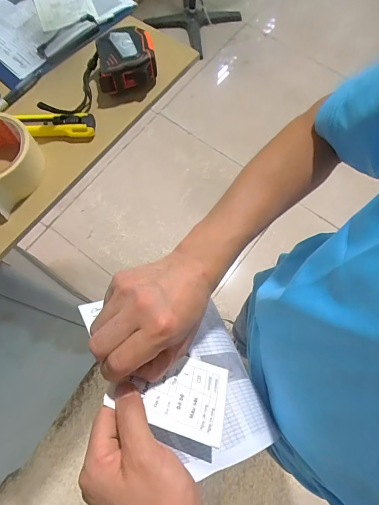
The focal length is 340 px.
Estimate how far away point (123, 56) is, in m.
0.420
